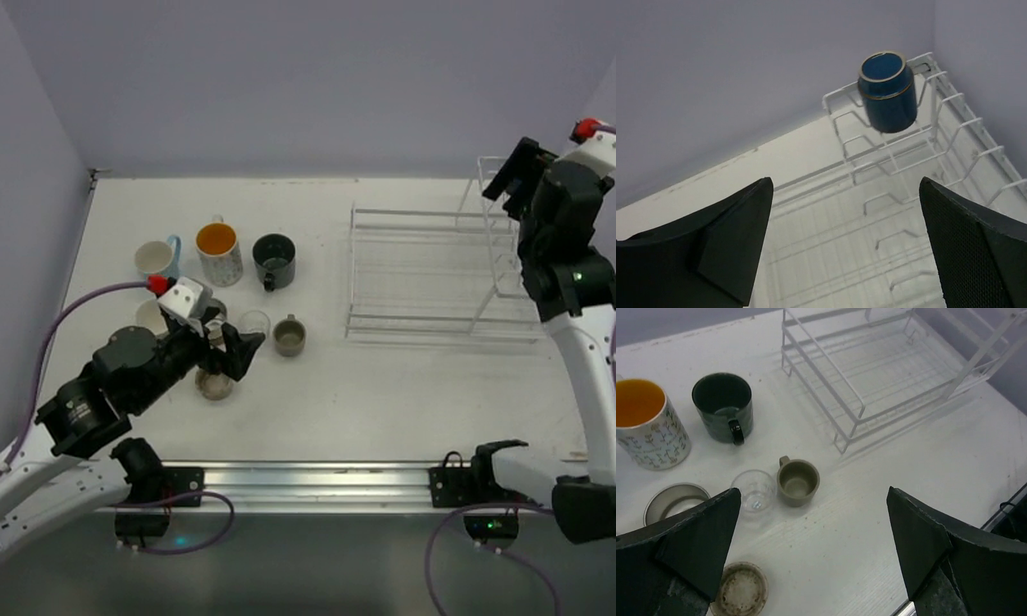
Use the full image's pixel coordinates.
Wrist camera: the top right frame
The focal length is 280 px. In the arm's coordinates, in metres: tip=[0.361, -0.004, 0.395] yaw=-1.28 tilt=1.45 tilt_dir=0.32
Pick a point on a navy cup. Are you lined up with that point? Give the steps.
Navy cup: at (888, 92)
Going straight down, the gripper lands at: (904, 274)
Error right in the picture ≈ 0.022 m, ignoring height (the point only appears left of the landing spot because of the viewpoint)
Error up in the picture ≈ 0.136 m
Picture right, in the arm's axes = (cos(yaw), sin(yaw)) = (cos(-1.28), sin(-1.28)) = (0.287, -0.958)
Picture up, in the arm's axes = (-sin(yaw), cos(yaw)) = (0.958, 0.287)
Move = error right × picture right + error up × picture up = 0.022 × (0.287, -0.958) + 0.136 × (0.958, 0.287) = (0.137, 0.018) m
New position = tip + move = (0.361, -0.004) + (0.137, 0.018) = (0.498, 0.014) m
Distance to move = √(0.137² + 0.018²) = 0.138 m
Lined up (within 0.02 m)? 0.138 ≥ 0.02, so no
